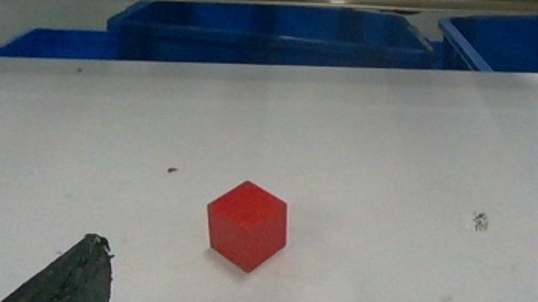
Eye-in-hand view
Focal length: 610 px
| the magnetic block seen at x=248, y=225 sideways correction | 4.8 cm left |
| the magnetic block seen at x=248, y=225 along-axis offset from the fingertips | 20.2 cm |
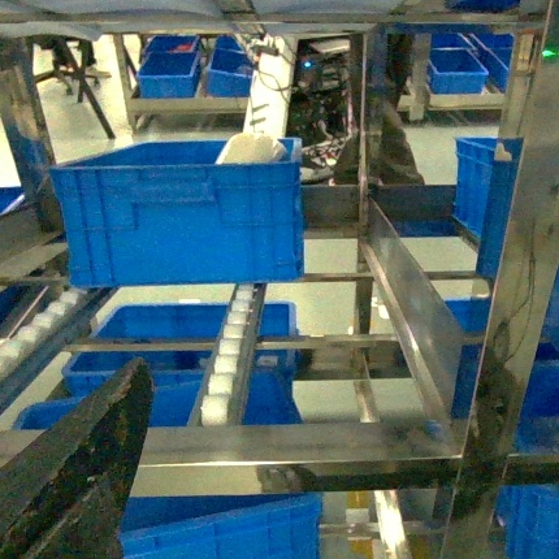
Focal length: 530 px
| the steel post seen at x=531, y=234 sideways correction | 11.5 cm right |
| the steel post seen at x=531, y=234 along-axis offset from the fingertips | 20.6 cm |
